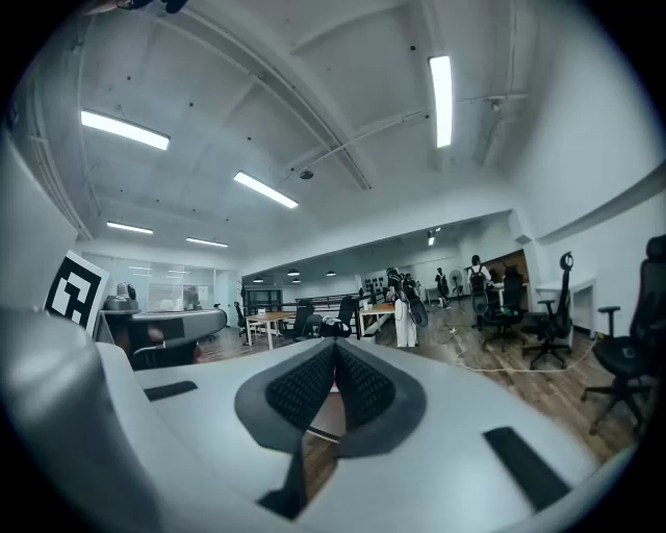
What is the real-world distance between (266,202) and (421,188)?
3.526m

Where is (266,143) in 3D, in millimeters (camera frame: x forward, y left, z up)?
(2030, 1091, 1947)

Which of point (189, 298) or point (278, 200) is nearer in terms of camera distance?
point (278, 200)

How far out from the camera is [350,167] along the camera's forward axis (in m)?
2.626

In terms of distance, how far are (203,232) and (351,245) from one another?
4802mm

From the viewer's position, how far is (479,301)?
7.430ft

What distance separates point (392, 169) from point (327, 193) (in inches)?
60.64

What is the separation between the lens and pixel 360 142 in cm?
211.9

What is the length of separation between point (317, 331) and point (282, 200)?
7.801 ft

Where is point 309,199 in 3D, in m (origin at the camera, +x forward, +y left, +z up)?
(3.670, 0.631, 1.611)

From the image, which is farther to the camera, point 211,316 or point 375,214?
point 375,214

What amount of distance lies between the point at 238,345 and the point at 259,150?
446.2 centimetres

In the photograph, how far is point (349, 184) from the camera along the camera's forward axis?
324.9 centimetres

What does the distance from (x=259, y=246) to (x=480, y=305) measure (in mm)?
6052

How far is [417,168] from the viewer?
2663 millimetres

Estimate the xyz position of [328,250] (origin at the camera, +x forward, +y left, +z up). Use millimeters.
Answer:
(3616, 162, 340)

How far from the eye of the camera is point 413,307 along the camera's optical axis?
7.551ft

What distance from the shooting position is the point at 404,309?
2.396 metres

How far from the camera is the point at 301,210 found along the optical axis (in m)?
4.033

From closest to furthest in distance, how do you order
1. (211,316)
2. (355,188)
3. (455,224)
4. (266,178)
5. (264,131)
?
(211,316) < (264,131) < (455,224) < (266,178) < (355,188)

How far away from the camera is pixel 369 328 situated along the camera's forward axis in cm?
377.4

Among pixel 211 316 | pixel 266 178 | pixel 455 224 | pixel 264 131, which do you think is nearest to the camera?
pixel 211 316

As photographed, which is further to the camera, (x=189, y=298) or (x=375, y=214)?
(x=189, y=298)
